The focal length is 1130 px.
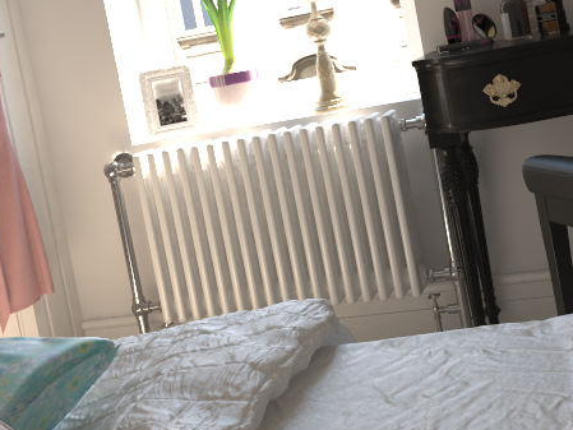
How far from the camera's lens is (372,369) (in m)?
1.60

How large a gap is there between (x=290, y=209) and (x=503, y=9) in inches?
32.7

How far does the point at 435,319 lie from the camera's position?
3263mm

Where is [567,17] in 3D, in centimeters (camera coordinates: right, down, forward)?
(77, -54, 308)

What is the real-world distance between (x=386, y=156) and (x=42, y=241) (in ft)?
3.45

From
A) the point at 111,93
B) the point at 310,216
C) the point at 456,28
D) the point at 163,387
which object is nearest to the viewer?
the point at 163,387

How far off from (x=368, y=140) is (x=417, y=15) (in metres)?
0.39

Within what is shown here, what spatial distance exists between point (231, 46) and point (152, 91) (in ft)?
0.95

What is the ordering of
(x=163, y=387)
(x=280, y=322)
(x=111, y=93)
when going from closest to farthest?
(x=163, y=387) → (x=280, y=322) → (x=111, y=93)

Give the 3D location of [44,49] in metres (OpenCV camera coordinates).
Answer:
(-0.77, -0.53, 3.52)

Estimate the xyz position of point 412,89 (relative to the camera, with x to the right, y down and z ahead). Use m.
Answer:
(0.39, -0.39, 3.51)

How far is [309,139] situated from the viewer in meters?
3.20

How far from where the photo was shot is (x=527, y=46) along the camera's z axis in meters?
2.72

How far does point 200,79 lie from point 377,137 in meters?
0.78

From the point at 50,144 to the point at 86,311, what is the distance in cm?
55

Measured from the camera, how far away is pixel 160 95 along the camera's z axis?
3515 millimetres

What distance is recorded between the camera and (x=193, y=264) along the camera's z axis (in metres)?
3.40

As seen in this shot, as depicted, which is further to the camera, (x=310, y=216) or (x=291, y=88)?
(x=291, y=88)

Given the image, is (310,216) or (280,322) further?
(310,216)

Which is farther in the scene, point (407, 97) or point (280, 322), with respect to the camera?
point (407, 97)

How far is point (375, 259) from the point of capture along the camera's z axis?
10.5ft

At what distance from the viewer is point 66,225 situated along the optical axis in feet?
11.9

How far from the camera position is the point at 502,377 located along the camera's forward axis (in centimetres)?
148
